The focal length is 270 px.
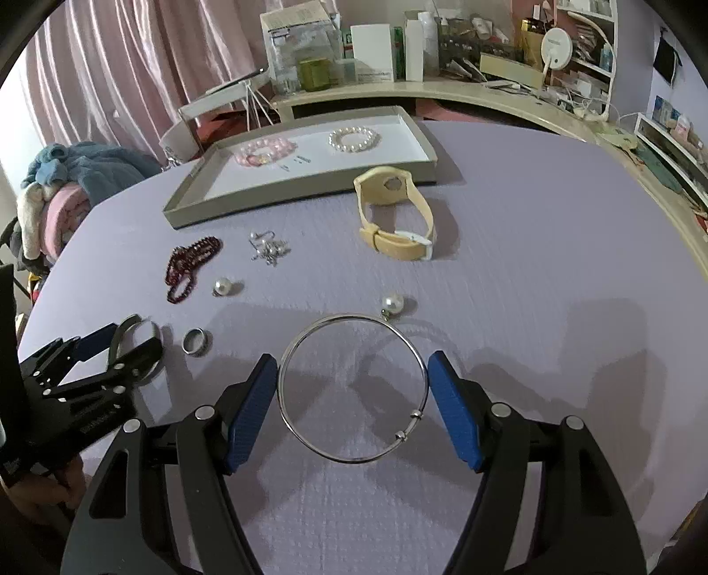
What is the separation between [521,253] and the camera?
0.184m

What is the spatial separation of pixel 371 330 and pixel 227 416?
0.350ft

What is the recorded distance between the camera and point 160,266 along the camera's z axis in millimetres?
231

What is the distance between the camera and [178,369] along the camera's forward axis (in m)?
0.161

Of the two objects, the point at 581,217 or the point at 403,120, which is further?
the point at 403,120

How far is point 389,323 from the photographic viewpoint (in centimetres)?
16.5

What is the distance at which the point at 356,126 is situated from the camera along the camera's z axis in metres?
0.350

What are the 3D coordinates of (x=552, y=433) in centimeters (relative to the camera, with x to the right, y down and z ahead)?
(6.0, 4.4, 5.7)

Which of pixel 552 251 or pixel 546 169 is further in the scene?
pixel 546 169

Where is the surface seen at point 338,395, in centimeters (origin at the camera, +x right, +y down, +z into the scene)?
(-0.8, 5.9, 14.2)

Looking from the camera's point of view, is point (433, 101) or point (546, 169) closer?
point (546, 169)

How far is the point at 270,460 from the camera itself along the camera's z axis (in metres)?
0.122

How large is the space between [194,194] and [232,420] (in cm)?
32.4

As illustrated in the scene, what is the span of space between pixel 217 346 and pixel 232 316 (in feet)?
0.081

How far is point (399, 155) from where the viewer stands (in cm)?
28.8

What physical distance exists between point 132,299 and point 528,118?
778 mm

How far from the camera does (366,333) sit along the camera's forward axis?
16.3 cm
